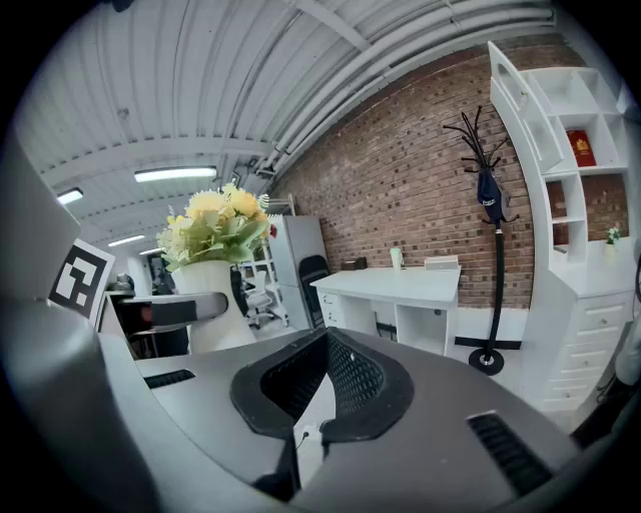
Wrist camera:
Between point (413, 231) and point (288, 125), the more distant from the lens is point (288, 125).
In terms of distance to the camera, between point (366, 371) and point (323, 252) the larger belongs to point (323, 252).
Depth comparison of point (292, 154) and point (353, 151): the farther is point (292, 154).
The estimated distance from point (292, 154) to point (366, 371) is 8.1 feet.
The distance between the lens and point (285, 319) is 7.2 feet.
